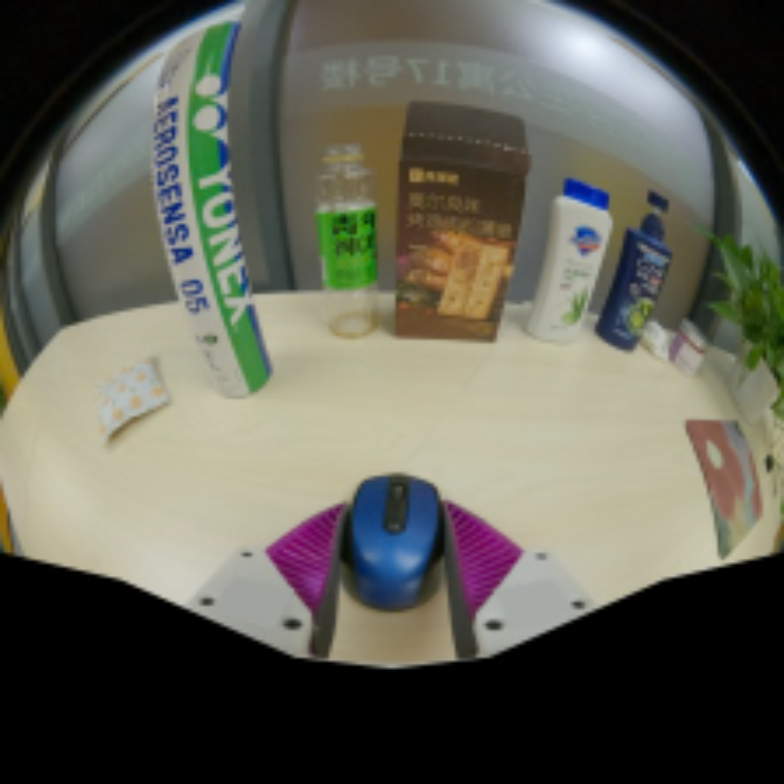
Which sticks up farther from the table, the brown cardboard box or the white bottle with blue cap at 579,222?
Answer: the brown cardboard box
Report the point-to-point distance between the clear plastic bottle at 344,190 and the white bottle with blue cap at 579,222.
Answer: 23.6 cm
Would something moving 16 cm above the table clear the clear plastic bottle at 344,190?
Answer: no
